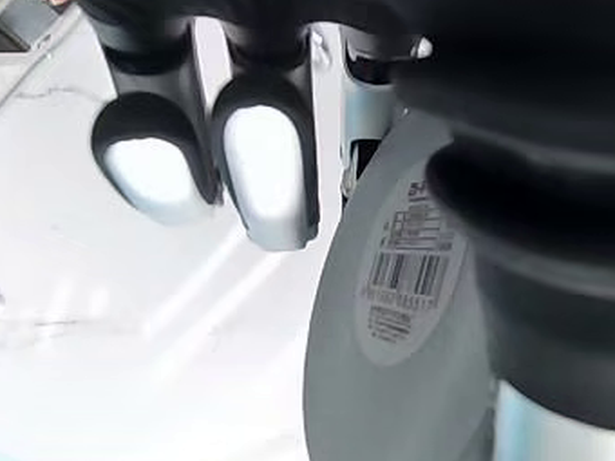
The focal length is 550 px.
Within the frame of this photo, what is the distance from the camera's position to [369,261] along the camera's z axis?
0.134m

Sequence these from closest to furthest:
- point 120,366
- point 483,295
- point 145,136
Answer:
point 483,295
point 145,136
point 120,366

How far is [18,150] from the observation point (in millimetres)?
759

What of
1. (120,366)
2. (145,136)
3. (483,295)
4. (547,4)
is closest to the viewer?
(547,4)

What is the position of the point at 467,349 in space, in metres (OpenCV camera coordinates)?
(0.027, 0.020, 0.090)

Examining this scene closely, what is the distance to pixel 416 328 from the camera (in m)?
0.109

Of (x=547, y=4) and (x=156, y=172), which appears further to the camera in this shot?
(x=156, y=172)

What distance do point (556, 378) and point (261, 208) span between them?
8.1cm

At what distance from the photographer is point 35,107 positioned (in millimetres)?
737

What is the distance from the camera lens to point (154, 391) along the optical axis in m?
0.907

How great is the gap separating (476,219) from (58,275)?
2.796ft

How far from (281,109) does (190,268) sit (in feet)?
2.412

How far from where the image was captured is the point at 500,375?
7.1cm

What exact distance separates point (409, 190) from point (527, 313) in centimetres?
6.9

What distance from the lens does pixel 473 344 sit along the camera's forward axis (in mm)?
89

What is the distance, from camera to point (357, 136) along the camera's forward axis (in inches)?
6.53

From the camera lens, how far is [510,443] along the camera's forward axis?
72mm

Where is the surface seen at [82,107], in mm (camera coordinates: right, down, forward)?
(-274, -154, 738)

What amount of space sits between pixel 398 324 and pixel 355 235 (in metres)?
0.035

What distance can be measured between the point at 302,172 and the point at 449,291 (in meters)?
0.043

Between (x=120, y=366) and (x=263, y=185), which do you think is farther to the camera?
(x=120, y=366)

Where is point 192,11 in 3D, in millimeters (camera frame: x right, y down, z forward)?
(-17, -34, 89)

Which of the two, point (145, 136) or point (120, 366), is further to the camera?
point (120, 366)
